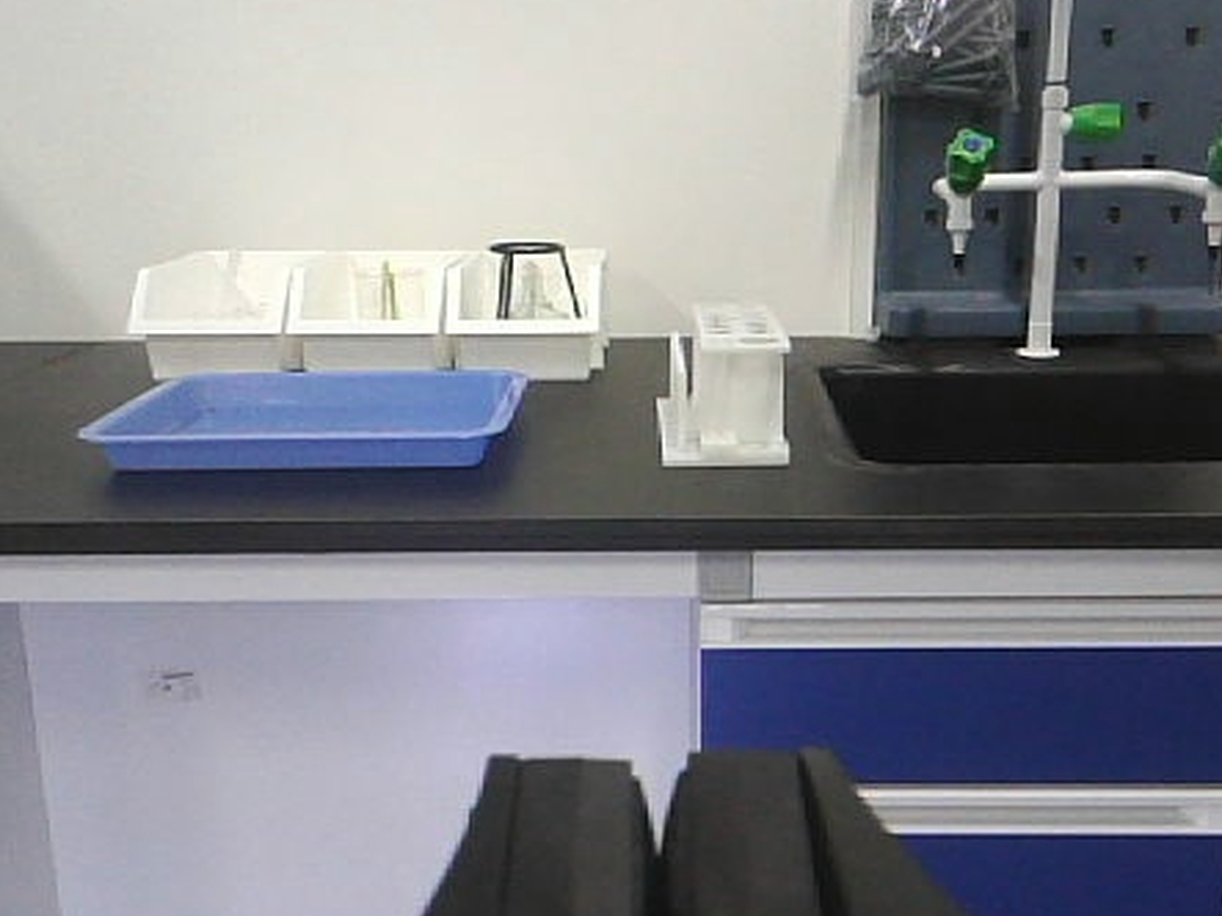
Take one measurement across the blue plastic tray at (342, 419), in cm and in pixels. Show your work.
Actual size ≈ 33.1 cm
Opposite edges: (92, 422), (511, 418)
Apparent size = √((511 − 92)² + (422 − 418)²) = 419 px
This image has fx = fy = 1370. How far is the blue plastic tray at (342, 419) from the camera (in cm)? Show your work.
Depth = focal length × actual size / apparent size = 1370 × 33.1 / 419 = 108.2 cm
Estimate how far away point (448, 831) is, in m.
1.426
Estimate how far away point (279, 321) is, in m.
1.371
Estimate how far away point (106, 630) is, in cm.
136.6
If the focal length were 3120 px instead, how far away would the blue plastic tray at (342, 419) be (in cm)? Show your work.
Depth = focal length × actual size / apparent size = 3120 × 33.1 / 419 = 246.5 cm
